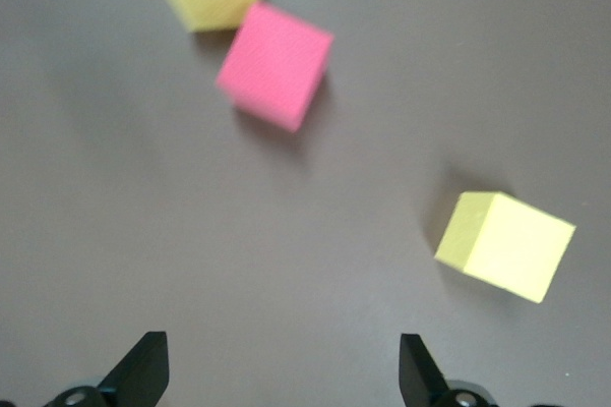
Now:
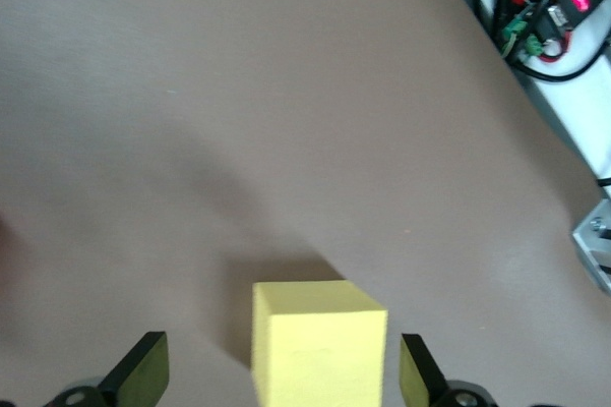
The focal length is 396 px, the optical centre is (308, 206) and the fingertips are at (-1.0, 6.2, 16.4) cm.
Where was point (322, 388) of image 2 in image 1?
[510, 261]
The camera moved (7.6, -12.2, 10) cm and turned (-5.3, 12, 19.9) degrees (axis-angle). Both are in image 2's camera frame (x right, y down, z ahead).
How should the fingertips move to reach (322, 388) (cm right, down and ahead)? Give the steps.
Match in image 1: (510, 261)
Lens distortion: small
Without the rotation = (510, 261) rotated by (5.3, -12, -19.9) degrees = (415, 169)
Disparity in y = 169 - 388 = -219 px
Pixels from centre = 169 - 206 = -37 px
Depth = (focal length · move down - pixels from centre · move ahead) / disparity = (396 · (-12.2) - (-37) · 10) / (-219) = (-4831.2 - (-370)) / (-219) = -4461.2 / (-219) = 20.4 cm
Right of the camera = (x - centre x) · depth / focal length = (322 - 308) · 20.4 / 396 = 0.7 cm
Down from the camera = (y - centre y) · depth / focal length = (388 - 206) · 20.4 / 396 = 9.4 cm
From the fingertips = (right, down, depth) - fingertips = (0.7, 9.4, 20.4) - (-1.0, 6.2, 16.4) = (1.7, 3.2, 4.0) cm
Between the fingers? no
